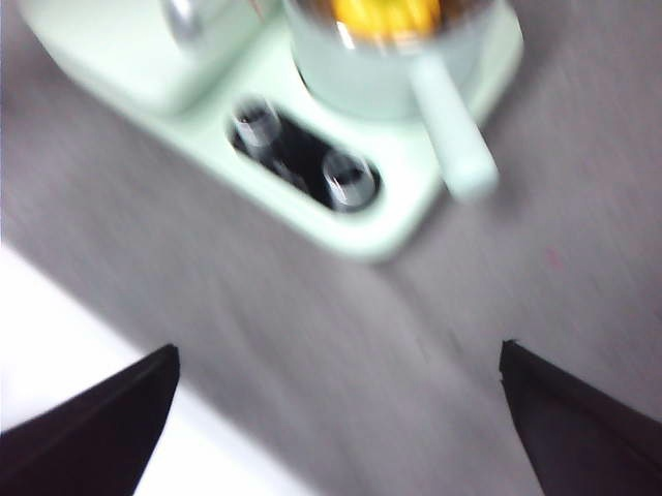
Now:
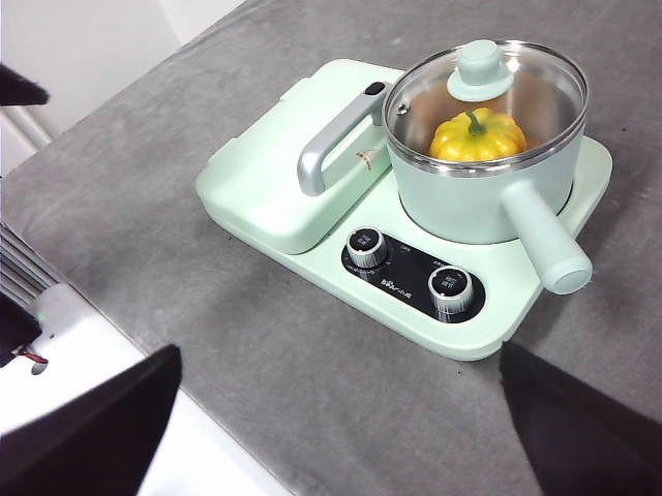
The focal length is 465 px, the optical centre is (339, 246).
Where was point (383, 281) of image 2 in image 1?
[274, 164]
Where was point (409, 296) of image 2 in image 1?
[302, 182]
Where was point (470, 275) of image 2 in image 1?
[368, 161]
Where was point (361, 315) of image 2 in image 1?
[252, 199]
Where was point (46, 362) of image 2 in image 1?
out of view
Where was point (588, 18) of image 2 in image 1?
out of view
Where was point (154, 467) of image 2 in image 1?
[22, 359]
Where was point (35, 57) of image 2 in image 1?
out of view
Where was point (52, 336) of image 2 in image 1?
out of view
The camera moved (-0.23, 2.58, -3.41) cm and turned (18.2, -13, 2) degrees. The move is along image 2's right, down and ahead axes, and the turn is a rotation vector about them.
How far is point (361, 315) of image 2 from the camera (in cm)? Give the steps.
Same point in image 1: (252, 199)
Lens distortion: small
Corrected for the turn = (252, 199) rotated by (-18.2, 13, -2) degrees = (360, 350)
Parallax in y = 350 − 315 = 35 px
Pixels from centre = 350 − 246 = 104 px
Depth = (focal length × move down − pixels from centre × move ahead) / parallax = (465 × 2.58 − 104 × (-3.41)) / 35 = (1199.7 − (-354.64)) / 35 = 1554.34 / 35 = 44.4 cm
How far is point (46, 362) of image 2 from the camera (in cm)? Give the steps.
Same point in image 1: out of view, so can't triangulate
Depth ≈ 50.4 cm
